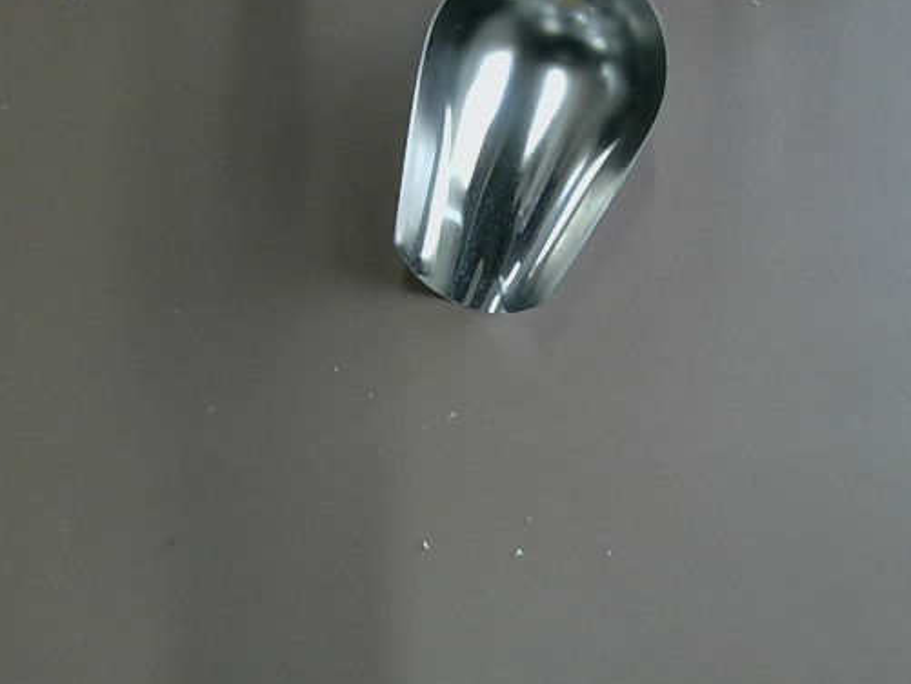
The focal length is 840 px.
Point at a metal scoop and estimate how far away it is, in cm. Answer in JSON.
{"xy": [544, 62], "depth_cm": 34.3}
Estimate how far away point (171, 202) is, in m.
0.36
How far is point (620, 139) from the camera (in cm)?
34.4
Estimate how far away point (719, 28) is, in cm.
37.6
